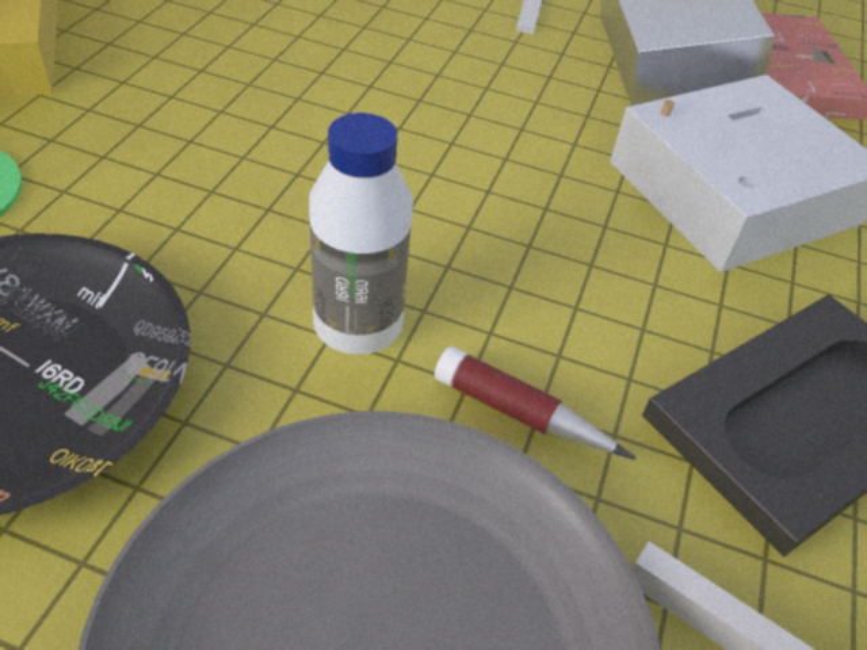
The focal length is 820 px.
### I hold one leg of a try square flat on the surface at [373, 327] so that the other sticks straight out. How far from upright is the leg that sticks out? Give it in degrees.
about 90°

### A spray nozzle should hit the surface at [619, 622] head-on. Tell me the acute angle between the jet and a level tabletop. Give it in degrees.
about 55°

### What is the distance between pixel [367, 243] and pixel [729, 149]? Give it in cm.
about 26.0 centimetres

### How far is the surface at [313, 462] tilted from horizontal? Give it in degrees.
about 29°

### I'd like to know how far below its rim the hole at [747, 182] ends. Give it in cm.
about 0.4 centimetres

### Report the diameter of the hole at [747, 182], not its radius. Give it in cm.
about 1.1 centimetres

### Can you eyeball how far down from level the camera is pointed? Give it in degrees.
about 47°

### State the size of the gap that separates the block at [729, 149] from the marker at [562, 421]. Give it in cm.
about 15.7 centimetres

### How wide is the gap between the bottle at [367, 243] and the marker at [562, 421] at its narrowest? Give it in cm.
about 3.1 centimetres

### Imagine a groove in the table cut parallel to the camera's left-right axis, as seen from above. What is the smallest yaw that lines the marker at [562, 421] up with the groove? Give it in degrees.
about 30°

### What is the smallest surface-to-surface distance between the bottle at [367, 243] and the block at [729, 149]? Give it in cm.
about 19.1 centimetres

